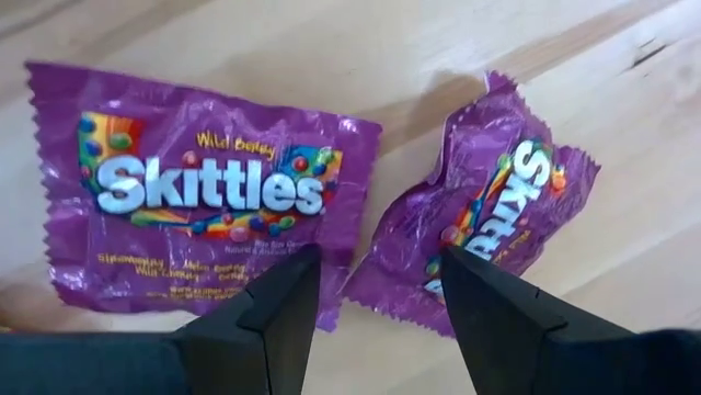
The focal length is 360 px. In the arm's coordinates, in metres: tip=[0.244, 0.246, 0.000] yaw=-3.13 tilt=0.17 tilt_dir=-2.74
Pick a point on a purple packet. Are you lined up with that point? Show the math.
Purple packet: pixel (200, 180)
Going straight down, the gripper lands at: (384, 261)
Gap right in the picture: about -0.051 m
Gap up in the picture: about 0.028 m
Picture right, in the arm's axes = (cos(yaw), sin(yaw)) = (cos(-3.13), sin(-3.13)) = (-1.000, -0.012)
Picture up, in the arm's axes = (-sin(yaw), cos(yaw)) = (0.012, -1.000)
Move = gap right * picture right + gap up * picture up = -0.051 * (-1.000, -0.012) + 0.028 * (0.012, -1.000) = (0.051, -0.027) m
Goal = tip + move = (0.244, 0.246) + (0.051, -0.027) = (0.295, 0.219) m
Length of the move = sqrt(0.051^2 + (-0.027)^2) = 0.058 m
Lined up (within 0.02 m)? 0.058 >= 0.02, so no
